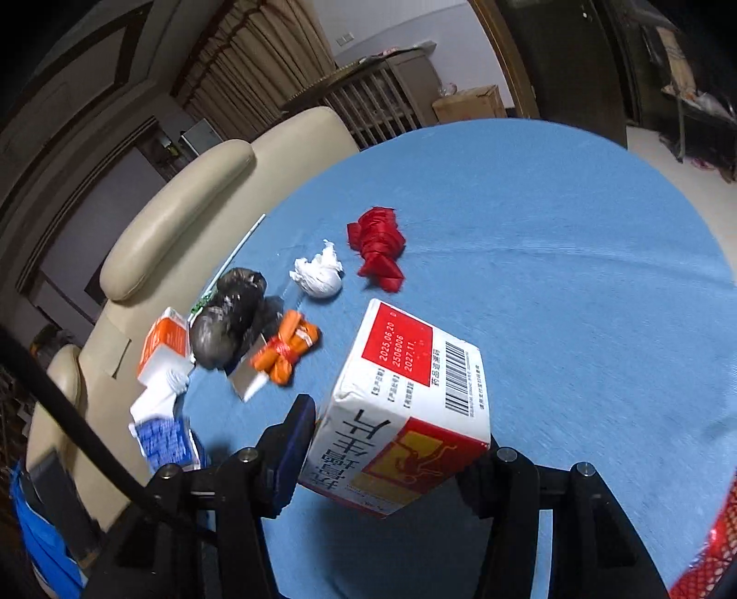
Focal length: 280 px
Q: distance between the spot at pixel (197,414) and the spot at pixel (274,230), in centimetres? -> ~39.2 centimetres
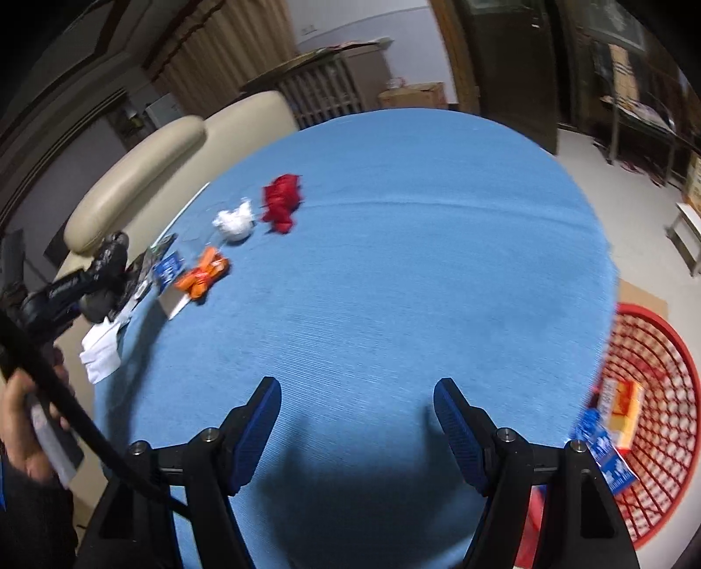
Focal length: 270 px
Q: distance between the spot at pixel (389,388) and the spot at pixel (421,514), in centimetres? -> ~7.9 centimetres
